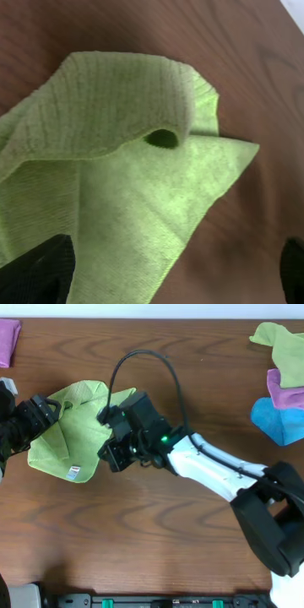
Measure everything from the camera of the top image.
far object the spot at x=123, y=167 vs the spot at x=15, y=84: the spot at x=123, y=167
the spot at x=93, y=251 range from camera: 213 mm
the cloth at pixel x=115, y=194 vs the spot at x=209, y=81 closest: the cloth at pixel x=115, y=194
